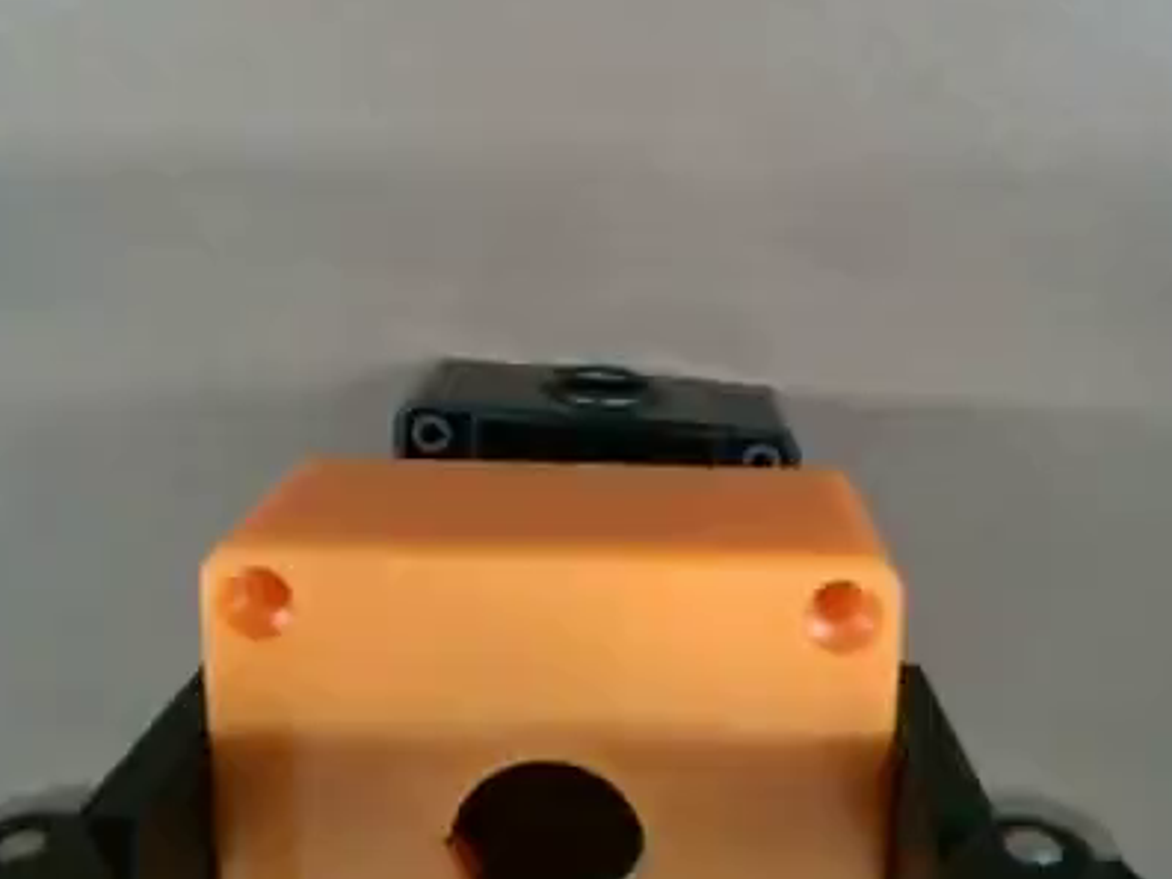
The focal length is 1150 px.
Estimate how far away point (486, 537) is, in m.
0.128
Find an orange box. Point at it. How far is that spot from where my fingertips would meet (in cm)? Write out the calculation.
Where the fingertips would meet: at (568, 693), depth ≈ 15.6 cm
Orange box: at (673, 637), depth ≈ 12.5 cm
Ahead = object depth - fingertip depth = 12.5 - 15.6 = -3.1 cm
Right of the fingertips ≈ 1.3 cm
Down from the fingertips ≈ -1.6 cm
Straight-line distance = sqrt(ahead^2 + right^2 + down^2) = sqrt((-3.1)^2 + 1.3^2 + (-1.6)^2) = 3.7 cm
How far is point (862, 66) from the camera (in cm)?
21.7
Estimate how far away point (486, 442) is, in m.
0.198
